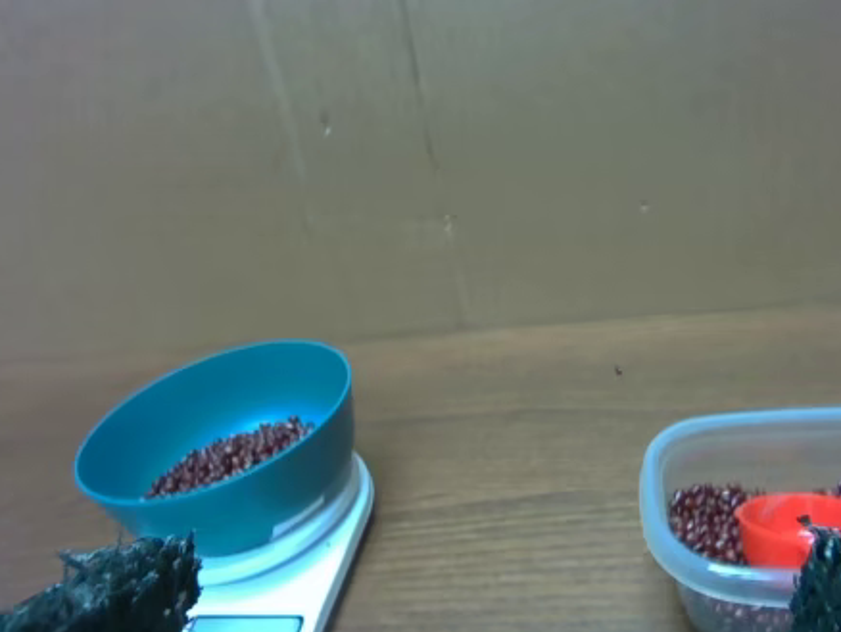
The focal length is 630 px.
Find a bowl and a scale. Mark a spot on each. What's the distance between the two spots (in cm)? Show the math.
Bowl: at (271, 381), depth: about 46.3 cm
Scale: at (260, 615), depth: about 34.1 cm
Offset in the image plane: about 12.7 cm
Depth offset = 46.3 - 34.1 = 12.2 cm
Straight-line distance = sqrt(offset in the image plane^2 + depth offset^2) = sqrt(12.7^2 + 12.2^2) = 17.6 cm
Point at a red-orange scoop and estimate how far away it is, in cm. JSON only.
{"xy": [776, 536], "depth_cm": 28.3}
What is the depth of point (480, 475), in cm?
45.2
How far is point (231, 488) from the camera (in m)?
0.323
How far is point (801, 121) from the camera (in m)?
0.524
